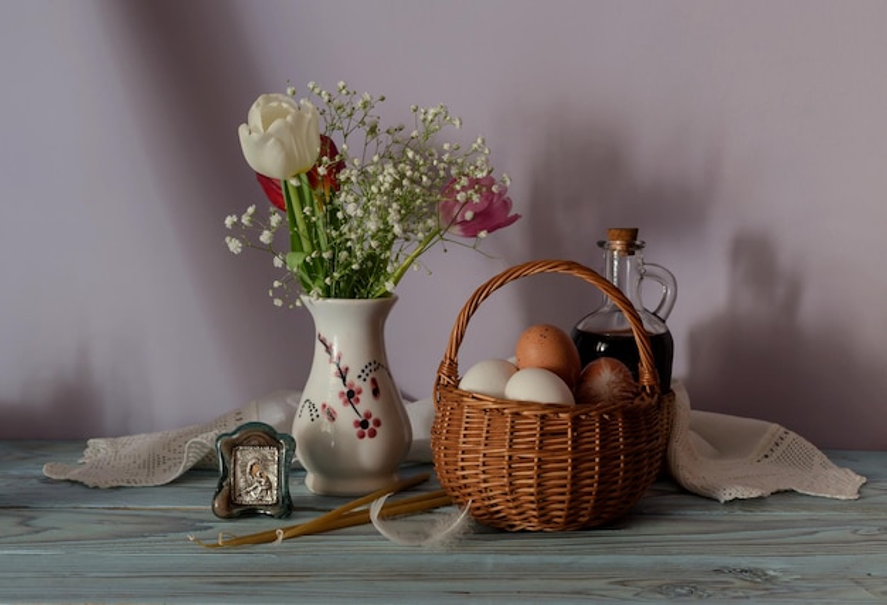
What is the maximum extent of the white ceramic vase seen at (350,401) in inches? 6.1 inches.
Tell me the width of the glass bottle seen at (612,319) in the real world. [inches] 3.2 inches.
Which of the two, the lace cloth seen at (690,451) or the brown egg seen at (549,352), is bigger when measured along its longest axis? The lace cloth.
